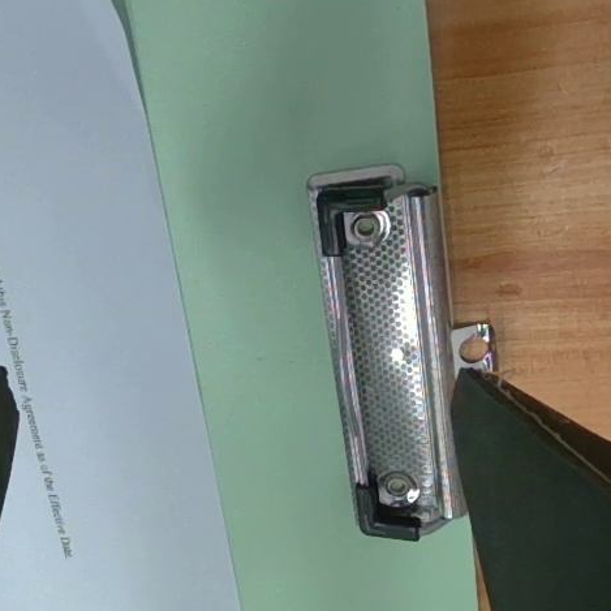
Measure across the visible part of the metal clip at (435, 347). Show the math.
Actual span ≈ 3.9 cm
Endpoints: (334, 362), (491, 339)
Span in the image = √((491 - 334)² + (362 - 339)²) = 159 px
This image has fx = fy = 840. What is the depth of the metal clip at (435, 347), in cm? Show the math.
Distance from the camera = focal length · actual span / span in the image = 840 · 3.9 / 159 = 20.6 cm
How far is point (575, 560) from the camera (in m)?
0.10
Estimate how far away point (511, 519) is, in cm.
11.7
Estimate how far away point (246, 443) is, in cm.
22.8
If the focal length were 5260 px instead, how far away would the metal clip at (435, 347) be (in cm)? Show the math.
Distance from the camera = focal length · actual span / span in the image = 5260 · 3.9 / 159 = 129.0 cm
